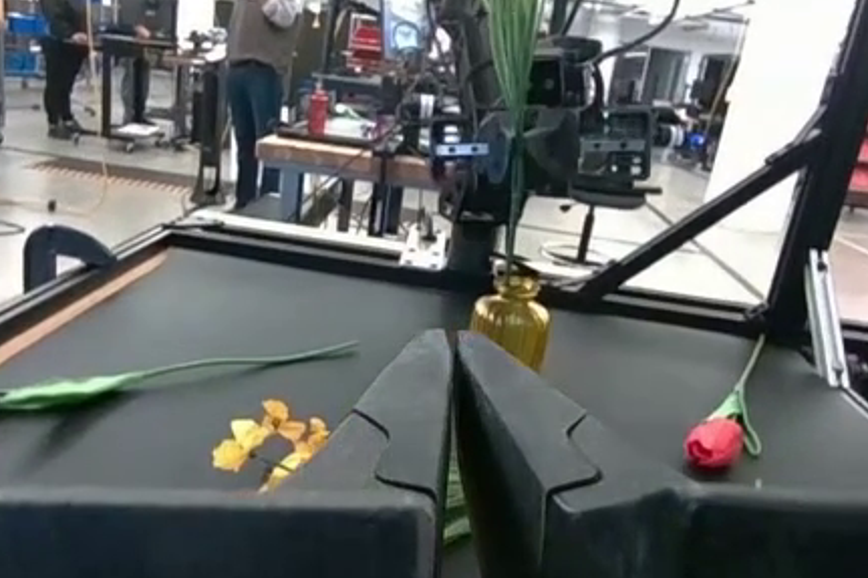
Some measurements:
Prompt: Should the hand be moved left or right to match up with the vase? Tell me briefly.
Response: Right, that's it.

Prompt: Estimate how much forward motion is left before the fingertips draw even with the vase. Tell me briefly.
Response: Around 0.361 meters to go.

